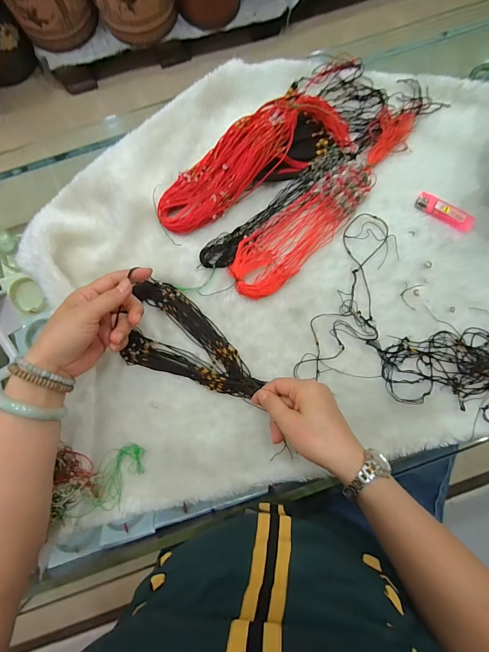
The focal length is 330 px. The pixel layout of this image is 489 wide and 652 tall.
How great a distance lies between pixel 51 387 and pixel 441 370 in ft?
1.481

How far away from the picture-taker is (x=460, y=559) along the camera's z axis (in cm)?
28.3

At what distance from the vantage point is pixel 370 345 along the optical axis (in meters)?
0.428

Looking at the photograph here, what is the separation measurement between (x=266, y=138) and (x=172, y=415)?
0.369 meters

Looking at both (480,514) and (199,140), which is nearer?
(199,140)

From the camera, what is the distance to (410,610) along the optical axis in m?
0.293

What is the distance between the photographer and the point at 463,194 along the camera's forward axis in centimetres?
45.4

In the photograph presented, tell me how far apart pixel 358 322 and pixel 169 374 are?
256 mm

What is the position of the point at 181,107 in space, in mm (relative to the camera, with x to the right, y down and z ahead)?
(-86, -297, 450)

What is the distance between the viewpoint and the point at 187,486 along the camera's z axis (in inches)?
16.04

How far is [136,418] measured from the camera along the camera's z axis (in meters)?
0.422

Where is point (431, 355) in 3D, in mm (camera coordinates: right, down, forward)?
(241, 38, 428)

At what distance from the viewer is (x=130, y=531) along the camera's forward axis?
443 millimetres

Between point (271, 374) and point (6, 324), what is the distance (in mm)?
361

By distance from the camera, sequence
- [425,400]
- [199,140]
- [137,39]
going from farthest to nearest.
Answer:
[137,39] → [199,140] → [425,400]

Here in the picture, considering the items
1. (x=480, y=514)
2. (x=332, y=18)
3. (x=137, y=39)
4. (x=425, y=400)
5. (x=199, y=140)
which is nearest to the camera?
(x=425, y=400)

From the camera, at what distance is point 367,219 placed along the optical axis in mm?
443

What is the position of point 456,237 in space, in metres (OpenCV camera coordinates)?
(0.283, -0.119, 0.442)

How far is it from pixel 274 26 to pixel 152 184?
4.704 ft

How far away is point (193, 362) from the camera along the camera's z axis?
429 millimetres

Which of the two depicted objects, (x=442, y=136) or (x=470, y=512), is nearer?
(x=442, y=136)

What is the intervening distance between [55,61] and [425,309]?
1690 millimetres

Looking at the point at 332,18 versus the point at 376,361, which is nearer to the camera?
the point at 376,361
